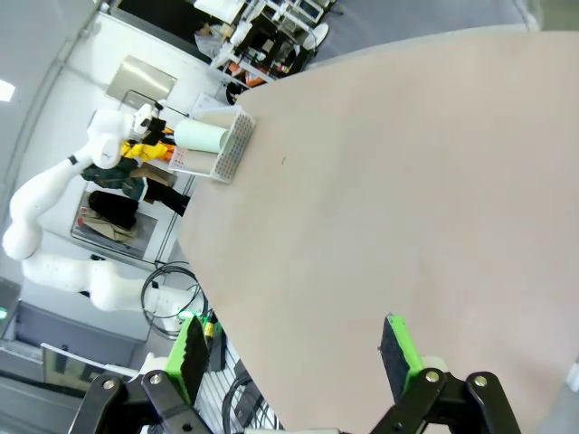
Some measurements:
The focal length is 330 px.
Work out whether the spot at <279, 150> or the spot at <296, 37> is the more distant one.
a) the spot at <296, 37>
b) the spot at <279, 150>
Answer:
a
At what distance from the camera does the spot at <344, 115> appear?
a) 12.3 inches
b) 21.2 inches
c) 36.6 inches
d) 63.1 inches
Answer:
b
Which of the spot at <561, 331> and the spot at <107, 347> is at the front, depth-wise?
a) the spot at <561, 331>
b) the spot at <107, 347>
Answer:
a
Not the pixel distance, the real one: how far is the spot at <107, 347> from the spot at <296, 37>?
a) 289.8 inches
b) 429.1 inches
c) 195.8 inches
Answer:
c
